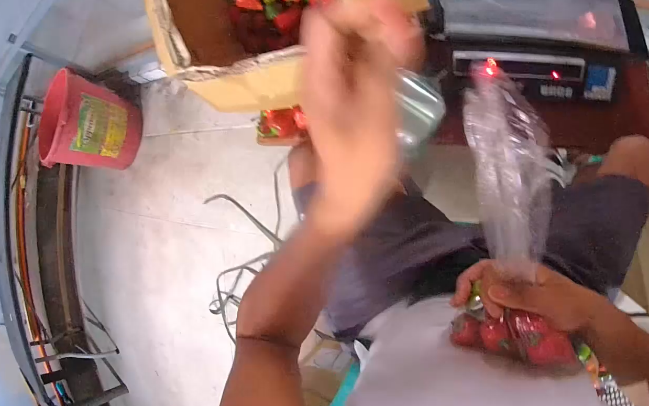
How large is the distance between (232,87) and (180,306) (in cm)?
132.2

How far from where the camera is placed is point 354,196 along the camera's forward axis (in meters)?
0.21

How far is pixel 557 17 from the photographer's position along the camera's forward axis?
35.6 centimetres

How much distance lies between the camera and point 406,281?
476 millimetres

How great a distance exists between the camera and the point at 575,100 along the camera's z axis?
17.11 inches

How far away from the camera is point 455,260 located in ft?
1.50

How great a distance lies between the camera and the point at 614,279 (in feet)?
1.06

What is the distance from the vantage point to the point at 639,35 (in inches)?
14.02

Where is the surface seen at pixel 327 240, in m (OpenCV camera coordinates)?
(0.002, 0.027, 0.241)

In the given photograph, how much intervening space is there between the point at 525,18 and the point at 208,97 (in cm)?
53.4

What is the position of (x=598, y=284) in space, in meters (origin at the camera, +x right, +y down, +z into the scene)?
(0.383, 0.139, 0.333)

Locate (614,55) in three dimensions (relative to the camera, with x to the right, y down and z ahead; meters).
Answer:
(0.485, -0.243, 0.337)

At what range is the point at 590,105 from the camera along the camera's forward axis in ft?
1.41

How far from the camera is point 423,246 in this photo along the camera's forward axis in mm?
467
